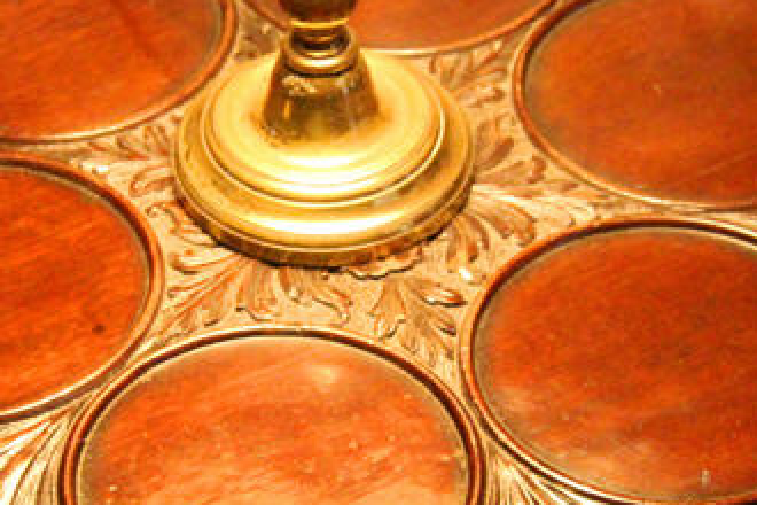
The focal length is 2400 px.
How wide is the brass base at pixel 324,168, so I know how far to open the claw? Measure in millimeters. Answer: My estimate is 150 millimetres.
